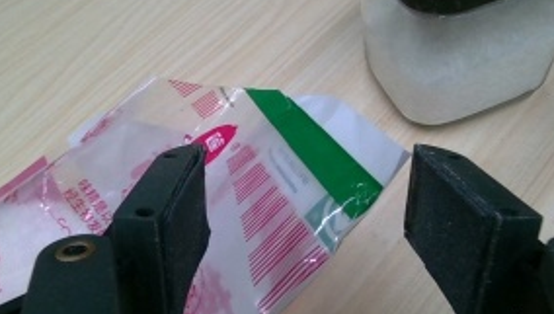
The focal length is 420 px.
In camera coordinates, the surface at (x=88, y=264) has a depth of seven centimetres.
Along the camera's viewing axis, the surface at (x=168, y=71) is twenty-seven centimetres out.
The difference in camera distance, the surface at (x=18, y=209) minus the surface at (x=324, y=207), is four centimetres.
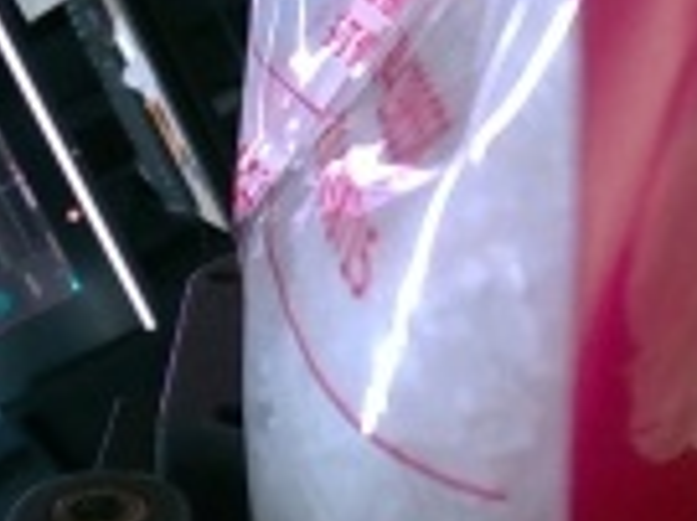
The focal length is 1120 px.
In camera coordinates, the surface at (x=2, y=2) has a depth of two hundred twenty-five centimetres.
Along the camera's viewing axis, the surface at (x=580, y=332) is six centimetres out.
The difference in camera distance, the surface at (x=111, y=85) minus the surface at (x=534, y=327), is one hundred ninety-three centimetres.
